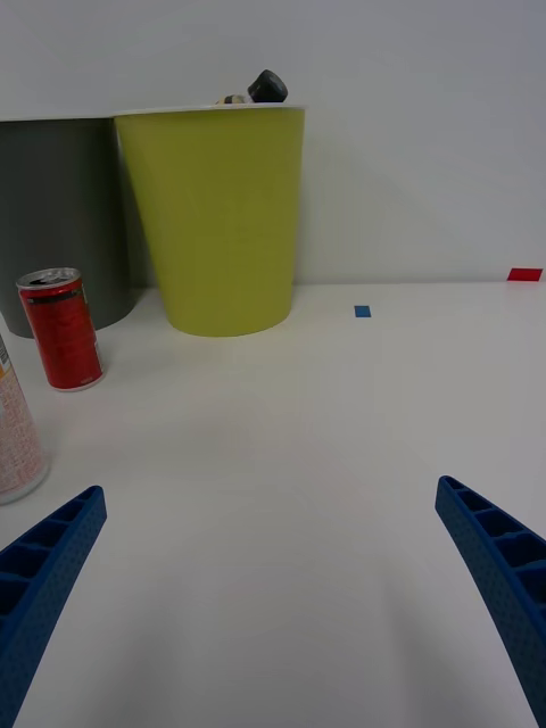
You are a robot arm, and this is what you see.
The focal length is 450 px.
Suppose someone mistakenly exchanged the positions of the red can seen at (59, 329) and the black cap seen at (267, 85). Would the black cap seen at (267, 85) end up on the right or left of the red can seen at (59, 329) from this camera's view? Left.
If a vertical line is drawn on the image halfway between the red can seen at (59, 329) and the black cap seen at (267, 85), is the black cap seen at (267, 85) to its left or right? Right.
